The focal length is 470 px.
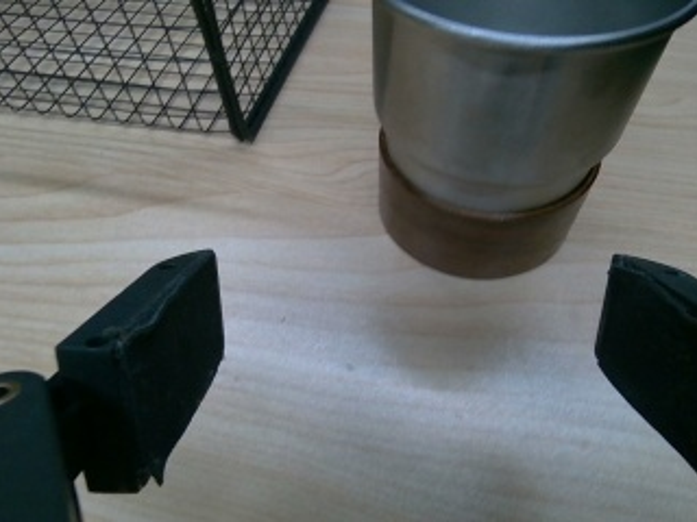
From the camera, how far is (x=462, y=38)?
9.3cm

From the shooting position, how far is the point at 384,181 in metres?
0.16

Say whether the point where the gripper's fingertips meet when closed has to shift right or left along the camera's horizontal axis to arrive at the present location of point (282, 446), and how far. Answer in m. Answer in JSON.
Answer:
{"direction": "left", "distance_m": 0.032}

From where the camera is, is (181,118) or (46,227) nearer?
(46,227)

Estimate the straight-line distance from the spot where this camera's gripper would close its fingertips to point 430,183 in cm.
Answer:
3.9

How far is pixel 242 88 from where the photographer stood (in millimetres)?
225

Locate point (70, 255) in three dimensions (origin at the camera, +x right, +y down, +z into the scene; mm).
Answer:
(-99, -2, 172)

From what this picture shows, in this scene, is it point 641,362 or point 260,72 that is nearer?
point 641,362

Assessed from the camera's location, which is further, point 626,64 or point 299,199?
point 299,199

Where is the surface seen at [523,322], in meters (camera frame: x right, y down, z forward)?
(0.055, 0.020, 0.146)

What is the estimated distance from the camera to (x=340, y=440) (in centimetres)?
12.9

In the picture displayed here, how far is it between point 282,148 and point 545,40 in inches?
5.05

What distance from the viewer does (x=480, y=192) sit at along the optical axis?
12.6 cm

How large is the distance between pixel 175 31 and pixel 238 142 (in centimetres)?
10.5

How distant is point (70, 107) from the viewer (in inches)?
8.86

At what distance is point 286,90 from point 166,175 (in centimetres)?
7.1

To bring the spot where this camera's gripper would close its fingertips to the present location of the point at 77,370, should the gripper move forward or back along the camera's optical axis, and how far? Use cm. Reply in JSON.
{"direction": "back", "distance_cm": 4.7}

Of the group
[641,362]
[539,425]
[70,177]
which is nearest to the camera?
[641,362]

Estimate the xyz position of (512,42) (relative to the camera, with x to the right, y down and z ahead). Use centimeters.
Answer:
(3.2, -4.2, 9.0)

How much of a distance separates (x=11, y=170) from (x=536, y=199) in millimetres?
205

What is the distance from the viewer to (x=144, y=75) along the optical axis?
0.778 ft

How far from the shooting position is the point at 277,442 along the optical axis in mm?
129

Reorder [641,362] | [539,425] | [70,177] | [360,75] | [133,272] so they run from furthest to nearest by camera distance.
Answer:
1. [360,75]
2. [70,177]
3. [133,272]
4. [539,425]
5. [641,362]

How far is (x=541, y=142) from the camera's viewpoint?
0.11 m

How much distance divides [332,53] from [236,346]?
16.4cm

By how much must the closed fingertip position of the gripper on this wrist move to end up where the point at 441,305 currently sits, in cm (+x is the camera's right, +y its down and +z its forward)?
(1.6, 0.6, 4.0)

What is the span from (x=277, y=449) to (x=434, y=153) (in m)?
0.09
